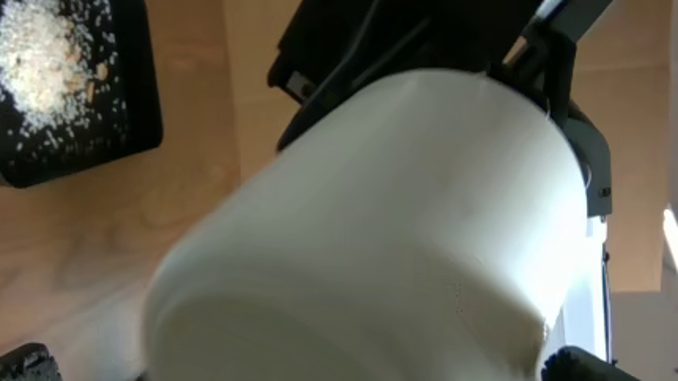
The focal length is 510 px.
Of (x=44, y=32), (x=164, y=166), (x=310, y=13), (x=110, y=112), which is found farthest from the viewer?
(x=164, y=166)

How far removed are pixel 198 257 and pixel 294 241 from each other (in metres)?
0.014

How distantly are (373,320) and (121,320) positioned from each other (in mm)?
581

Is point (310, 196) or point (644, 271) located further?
point (644, 271)

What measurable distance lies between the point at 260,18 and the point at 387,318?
3.154ft

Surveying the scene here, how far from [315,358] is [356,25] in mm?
154

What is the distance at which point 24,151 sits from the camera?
425mm

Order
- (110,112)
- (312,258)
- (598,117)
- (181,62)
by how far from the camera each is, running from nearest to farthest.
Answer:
(312,258) → (110,112) → (181,62) → (598,117)

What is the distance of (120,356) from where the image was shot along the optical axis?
1.851 ft

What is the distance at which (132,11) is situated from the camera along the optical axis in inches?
22.62

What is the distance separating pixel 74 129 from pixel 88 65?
0.250 feet

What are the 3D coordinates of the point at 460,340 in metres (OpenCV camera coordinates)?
(0.017, 0.021, 0.073)

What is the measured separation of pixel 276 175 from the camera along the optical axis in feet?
0.293

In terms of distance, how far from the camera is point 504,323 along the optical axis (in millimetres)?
82

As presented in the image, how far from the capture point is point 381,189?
85mm

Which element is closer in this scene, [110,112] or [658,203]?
[110,112]

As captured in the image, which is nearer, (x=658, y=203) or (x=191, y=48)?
(x=191, y=48)

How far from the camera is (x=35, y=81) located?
1.440ft

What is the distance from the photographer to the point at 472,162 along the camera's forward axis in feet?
0.326

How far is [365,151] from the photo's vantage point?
0.094 m

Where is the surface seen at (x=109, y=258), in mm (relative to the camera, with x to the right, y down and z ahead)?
(-259, 77, 554)

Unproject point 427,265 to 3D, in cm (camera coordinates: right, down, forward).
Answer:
(1.3, 1.1, 7.6)

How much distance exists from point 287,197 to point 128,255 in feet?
1.875
